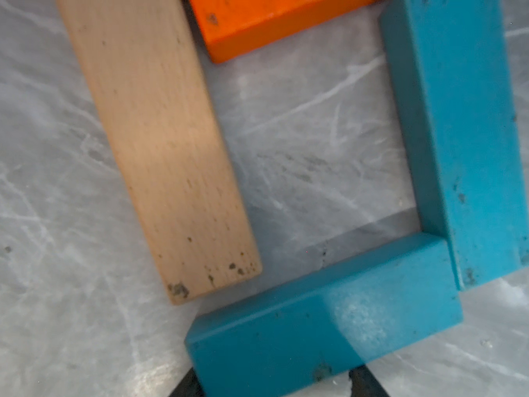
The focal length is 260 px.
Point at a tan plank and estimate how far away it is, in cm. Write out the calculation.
Pixel: (132, 41)
Endpoints: (113, 153), (214, 116)
Size in pixels = √((214 − 113)² + (153 − 116)²) = 108 px
Real size ≈ 2.9 cm
Distance = focal length × real size / size in pixels = 260 × 2.9 / 108 = 7.0 cm
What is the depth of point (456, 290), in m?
0.087
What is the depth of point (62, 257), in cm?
8.9
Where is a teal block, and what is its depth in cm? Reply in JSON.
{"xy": [444, 43], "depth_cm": 7.7}
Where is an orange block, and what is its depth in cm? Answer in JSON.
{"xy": [239, 25], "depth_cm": 7.0}
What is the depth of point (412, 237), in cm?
9.6
